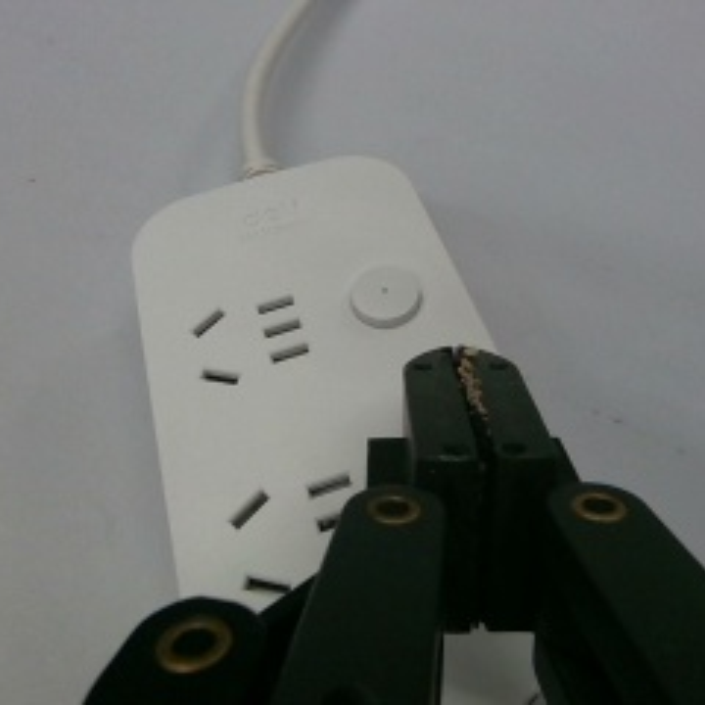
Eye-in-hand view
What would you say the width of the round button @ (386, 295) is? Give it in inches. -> About 0.6 inches
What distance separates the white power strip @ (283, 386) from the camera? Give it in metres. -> About 0.121 metres
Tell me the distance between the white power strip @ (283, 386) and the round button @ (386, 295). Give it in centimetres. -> About 2.7 centimetres
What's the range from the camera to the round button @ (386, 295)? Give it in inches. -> About 5.1 inches
